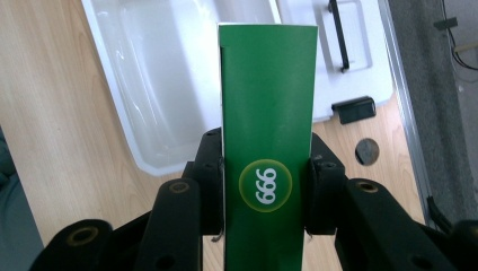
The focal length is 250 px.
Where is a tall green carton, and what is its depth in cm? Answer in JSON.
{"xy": [267, 52], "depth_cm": 7.5}
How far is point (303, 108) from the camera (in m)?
0.079
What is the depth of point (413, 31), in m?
1.199
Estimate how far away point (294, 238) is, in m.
0.088
